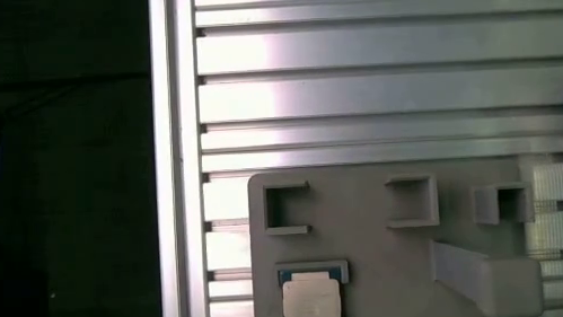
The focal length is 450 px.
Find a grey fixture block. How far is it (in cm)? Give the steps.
Location: (502, 285)
Edges: (480, 310), (490, 257)
Span in pixels = √((490 - 480)² + (310 - 257)²) = 54 px
Actual span ≈ 2.7 cm
Depth = focal length · actual span / span in pixels = 450 · 2.7 / 54 = 22.5 cm
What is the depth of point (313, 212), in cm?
35.5
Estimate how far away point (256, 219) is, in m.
0.355
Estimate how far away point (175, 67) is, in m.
0.367
